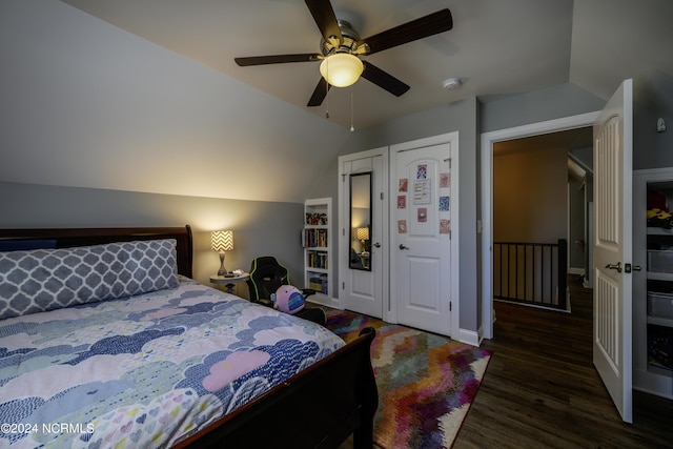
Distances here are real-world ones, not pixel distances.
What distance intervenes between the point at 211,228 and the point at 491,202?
3180mm

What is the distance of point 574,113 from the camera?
240cm

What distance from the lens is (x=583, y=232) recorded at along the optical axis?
20.0ft

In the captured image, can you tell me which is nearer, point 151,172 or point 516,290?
point 151,172

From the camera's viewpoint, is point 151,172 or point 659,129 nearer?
point 659,129

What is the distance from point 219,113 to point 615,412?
3742 millimetres

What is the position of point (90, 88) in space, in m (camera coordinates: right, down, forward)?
(-1.76, -0.97, 1.95)

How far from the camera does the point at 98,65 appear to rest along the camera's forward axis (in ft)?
6.13

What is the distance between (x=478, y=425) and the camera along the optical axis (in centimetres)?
165

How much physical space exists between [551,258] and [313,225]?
3581 millimetres

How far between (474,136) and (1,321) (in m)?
3.75

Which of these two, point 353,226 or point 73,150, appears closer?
point 73,150

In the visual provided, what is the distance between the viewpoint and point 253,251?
148 inches

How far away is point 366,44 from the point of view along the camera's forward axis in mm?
1496

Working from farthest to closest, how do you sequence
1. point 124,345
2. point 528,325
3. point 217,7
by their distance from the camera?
point 528,325
point 217,7
point 124,345

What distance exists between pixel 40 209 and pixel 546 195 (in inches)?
253

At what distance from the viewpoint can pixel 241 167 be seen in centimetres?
322

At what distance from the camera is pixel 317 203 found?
4.14 meters

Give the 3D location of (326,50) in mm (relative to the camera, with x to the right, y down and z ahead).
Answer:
(-58, -1009, 1586)

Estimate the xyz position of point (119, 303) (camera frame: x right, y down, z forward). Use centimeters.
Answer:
(-152, 55, 191)

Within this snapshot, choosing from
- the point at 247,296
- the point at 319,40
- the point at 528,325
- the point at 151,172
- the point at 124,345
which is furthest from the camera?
the point at 247,296

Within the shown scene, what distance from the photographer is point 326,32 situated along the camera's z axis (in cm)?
139

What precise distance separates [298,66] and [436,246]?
217 cm
